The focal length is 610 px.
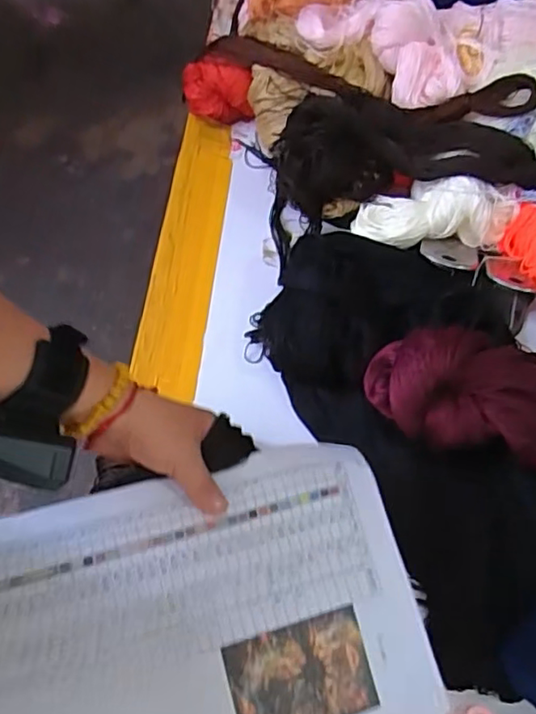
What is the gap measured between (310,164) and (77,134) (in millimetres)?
1167

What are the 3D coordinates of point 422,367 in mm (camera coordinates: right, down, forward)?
(122, 8, 475)

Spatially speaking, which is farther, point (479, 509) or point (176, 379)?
point (176, 379)

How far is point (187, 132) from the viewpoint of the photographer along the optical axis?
69.2 cm

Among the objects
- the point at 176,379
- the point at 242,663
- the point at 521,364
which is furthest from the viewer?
the point at 176,379

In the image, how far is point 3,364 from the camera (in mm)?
364

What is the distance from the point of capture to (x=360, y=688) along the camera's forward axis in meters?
0.411

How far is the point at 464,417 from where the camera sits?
49.1 centimetres

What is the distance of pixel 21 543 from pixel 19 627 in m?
0.051

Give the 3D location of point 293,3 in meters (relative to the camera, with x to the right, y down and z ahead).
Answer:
(0.029, -0.397, 0.682)

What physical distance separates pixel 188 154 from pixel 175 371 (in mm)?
273

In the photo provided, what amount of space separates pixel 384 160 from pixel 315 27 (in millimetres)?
179

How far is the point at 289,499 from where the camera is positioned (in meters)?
0.440

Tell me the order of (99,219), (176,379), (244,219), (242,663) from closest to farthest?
(242,663), (176,379), (244,219), (99,219)

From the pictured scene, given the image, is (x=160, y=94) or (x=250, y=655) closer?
(x=250, y=655)

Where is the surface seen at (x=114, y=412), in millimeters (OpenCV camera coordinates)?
(-99, 36, 396)

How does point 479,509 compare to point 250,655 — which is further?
point 479,509

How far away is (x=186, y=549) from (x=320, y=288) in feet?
0.816

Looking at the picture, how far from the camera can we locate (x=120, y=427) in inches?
15.93

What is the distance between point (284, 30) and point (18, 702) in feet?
2.118

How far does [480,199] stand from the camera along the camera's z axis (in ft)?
1.855

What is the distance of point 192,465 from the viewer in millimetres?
420

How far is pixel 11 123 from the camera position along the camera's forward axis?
5.246 feet
